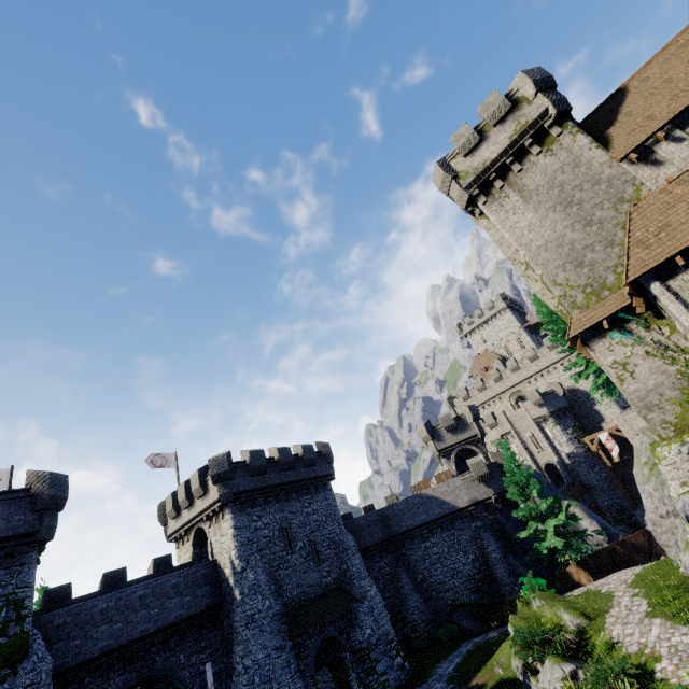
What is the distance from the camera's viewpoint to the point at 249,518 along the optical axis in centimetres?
2420

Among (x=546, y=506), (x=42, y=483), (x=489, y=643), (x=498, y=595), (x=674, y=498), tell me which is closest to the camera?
(x=674, y=498)

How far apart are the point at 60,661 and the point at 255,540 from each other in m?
10.5

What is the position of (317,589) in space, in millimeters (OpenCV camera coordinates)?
(-1947, 17374, 24438)

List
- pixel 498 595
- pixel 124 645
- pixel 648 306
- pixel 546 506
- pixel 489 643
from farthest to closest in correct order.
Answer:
1. pixel 498 595
2. pixel 546 506
3. pixel 489 643
4. pixel 124 645
5. pixel 648 306

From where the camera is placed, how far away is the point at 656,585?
49.4 ft

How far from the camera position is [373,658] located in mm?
23438

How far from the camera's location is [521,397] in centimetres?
6022

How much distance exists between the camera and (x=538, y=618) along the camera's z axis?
16.5 m

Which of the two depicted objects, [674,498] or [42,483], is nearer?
[674,498]

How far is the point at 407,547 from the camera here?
32.2 m

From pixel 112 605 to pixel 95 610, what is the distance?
0.80 m

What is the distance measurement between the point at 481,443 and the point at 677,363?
25.3 m

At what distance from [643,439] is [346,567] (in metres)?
22.7

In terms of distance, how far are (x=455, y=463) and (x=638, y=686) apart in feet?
104

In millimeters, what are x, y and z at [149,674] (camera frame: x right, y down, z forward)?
(-10706, 18079, 18875)

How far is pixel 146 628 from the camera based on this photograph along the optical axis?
1966 cm

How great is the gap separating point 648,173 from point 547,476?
39806 millimetres

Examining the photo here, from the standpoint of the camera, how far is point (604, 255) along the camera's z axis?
16.8m

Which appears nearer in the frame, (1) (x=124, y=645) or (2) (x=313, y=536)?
(1) (x=124, y=645)

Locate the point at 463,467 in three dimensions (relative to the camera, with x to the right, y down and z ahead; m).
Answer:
(14.11, 14.63, 40.88)

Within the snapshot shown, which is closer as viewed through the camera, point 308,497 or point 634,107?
point 634,107

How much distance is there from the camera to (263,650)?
19688mm
